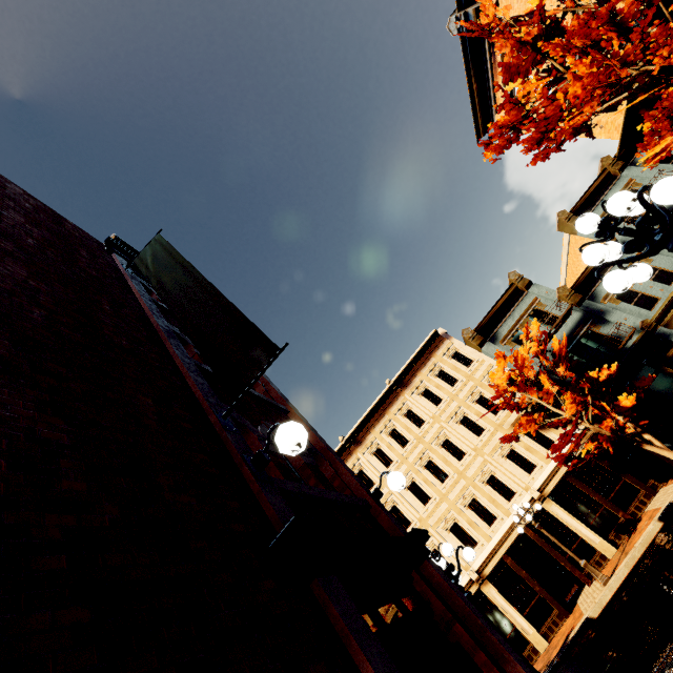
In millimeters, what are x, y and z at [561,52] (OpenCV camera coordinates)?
(6171, -7819, 9250)

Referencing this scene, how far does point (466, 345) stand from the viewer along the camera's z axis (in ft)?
73.7

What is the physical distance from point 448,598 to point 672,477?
1694 centimetres

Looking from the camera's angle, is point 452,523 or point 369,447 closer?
point 452,523

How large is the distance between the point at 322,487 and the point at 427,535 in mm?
1846

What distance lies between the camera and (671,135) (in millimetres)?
9039

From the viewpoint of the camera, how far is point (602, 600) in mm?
11727

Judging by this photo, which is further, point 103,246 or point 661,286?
point 661,286

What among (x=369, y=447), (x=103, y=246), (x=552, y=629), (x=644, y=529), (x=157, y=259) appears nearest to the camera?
(x=157, y=259)

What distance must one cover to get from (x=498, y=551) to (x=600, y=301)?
14787 millimetres

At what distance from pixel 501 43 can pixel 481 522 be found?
20.2m

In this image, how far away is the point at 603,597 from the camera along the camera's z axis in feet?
38.5

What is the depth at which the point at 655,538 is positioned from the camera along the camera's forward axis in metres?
11.5

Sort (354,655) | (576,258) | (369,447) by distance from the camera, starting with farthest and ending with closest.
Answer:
1. (576,258)
2. (369,447)
3. (354,655)

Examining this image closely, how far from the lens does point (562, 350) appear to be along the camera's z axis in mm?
16688

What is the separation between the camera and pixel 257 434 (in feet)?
14.5

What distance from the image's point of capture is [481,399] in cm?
2045

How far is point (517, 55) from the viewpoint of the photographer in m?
10.2

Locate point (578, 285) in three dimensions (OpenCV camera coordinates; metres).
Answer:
(14.39, -3.03, 19.98)

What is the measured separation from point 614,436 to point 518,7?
18230 mm

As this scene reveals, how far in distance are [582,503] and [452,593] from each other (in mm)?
16266

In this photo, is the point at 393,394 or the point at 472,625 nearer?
the point at 472,625

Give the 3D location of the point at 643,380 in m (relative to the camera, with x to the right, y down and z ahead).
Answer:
(13.83, 1.97, 15.19)
